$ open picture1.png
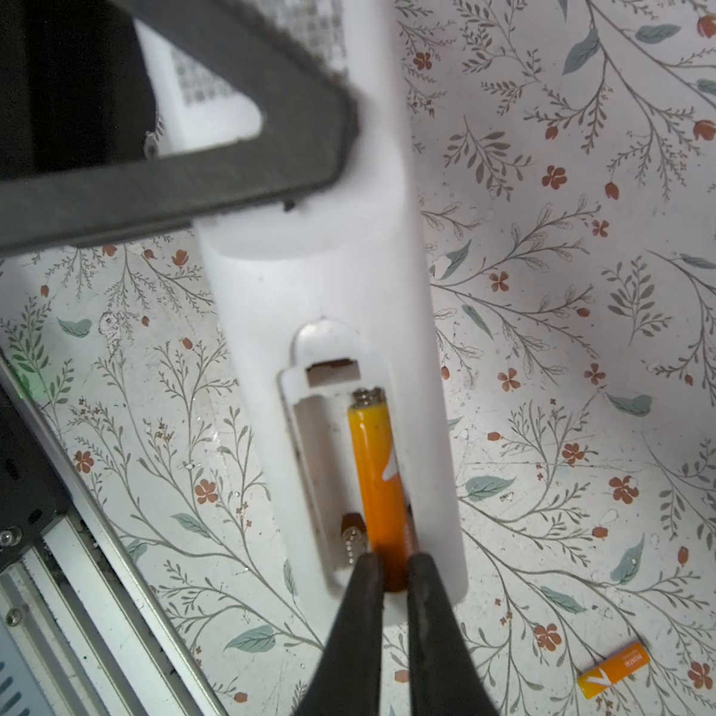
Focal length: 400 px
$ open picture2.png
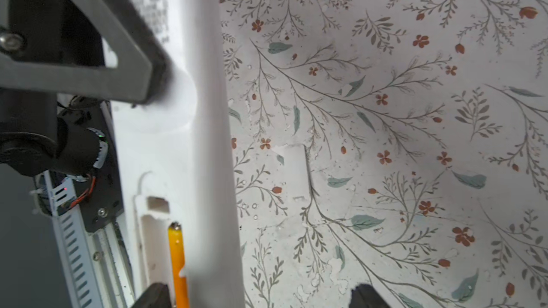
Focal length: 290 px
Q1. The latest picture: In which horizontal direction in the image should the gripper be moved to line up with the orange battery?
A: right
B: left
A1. B: left

